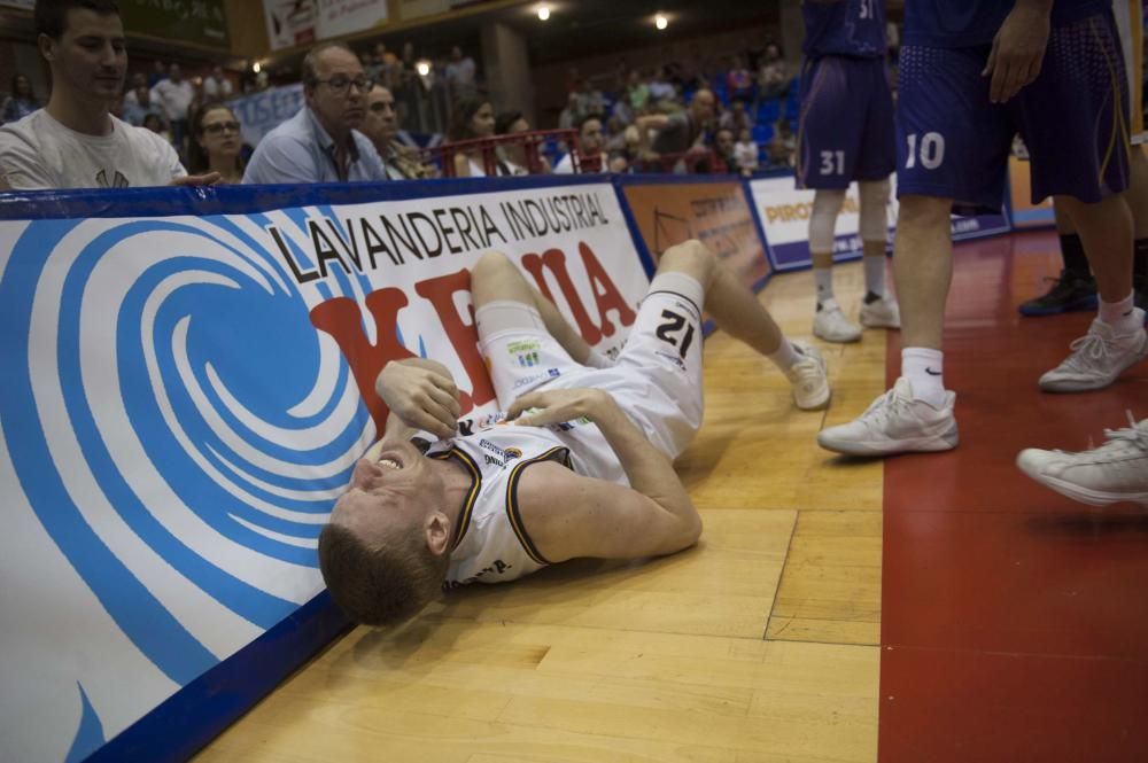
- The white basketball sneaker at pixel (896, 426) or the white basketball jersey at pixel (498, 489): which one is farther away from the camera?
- the white basketball sneaker
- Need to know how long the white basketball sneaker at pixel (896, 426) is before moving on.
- 0.32 m
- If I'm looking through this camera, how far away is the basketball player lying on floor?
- 2.08 m
